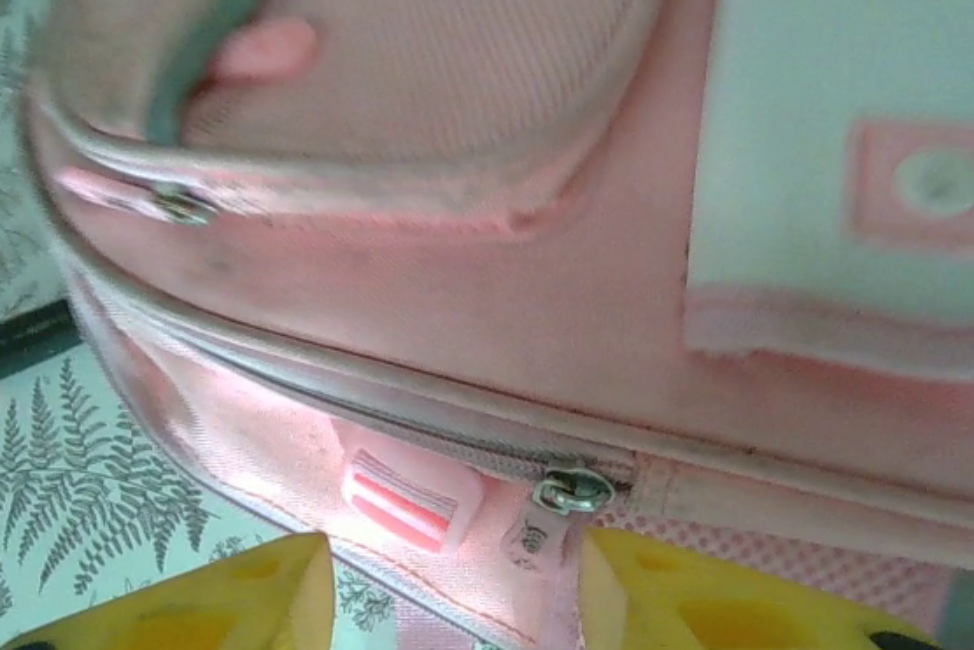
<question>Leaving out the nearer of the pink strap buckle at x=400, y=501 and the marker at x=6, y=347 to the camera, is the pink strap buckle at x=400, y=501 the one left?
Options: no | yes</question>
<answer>no</answer>
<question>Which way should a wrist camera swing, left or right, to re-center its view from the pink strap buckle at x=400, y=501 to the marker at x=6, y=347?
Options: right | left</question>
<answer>left</answer>
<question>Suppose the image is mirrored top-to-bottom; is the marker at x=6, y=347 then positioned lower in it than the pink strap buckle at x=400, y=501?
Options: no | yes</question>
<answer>yes</answer>
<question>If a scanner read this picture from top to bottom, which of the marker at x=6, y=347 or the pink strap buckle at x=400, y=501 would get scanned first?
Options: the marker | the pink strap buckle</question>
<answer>the marker</answer>
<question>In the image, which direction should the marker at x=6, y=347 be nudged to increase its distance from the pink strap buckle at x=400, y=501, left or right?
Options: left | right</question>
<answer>left</answer>
